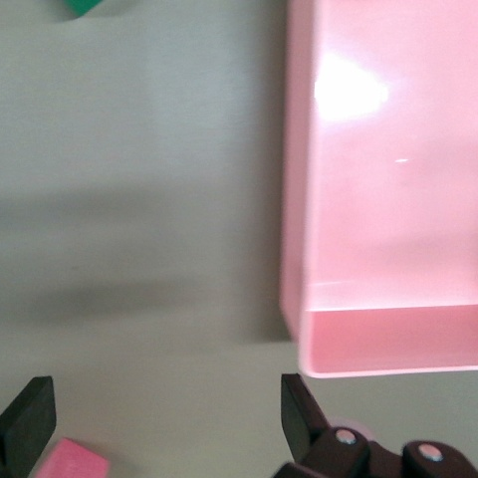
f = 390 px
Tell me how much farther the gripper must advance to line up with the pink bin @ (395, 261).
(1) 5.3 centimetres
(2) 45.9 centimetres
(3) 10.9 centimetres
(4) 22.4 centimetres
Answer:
(4) 22.4 centimetres
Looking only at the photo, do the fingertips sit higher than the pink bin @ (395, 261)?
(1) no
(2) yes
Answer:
(1) no
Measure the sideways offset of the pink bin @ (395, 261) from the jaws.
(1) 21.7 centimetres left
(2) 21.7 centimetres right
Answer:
(2) 21.7 centimetres right
